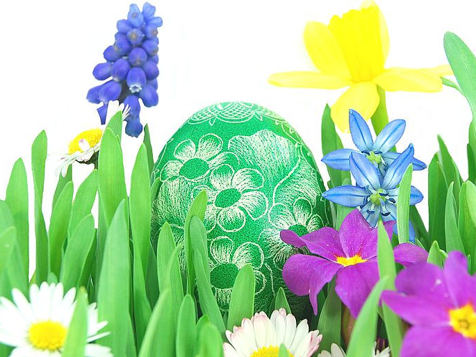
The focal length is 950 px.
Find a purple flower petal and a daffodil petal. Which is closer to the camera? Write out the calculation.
Purple flower petal: pixel (434, 355), depth ~ 18.2 cm
Daffodil petal: pixel (307, 80), depth ~ 27.5 cm
Depths: 18.2 < 27.5
Closer to the camera: purple flower petal
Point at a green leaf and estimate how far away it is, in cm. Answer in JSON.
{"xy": [116, 314], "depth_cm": 20.8}
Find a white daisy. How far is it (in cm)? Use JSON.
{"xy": [42, 328], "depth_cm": 20.0}
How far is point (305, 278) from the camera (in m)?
0.230
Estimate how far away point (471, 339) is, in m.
0.186
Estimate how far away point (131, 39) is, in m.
0.281
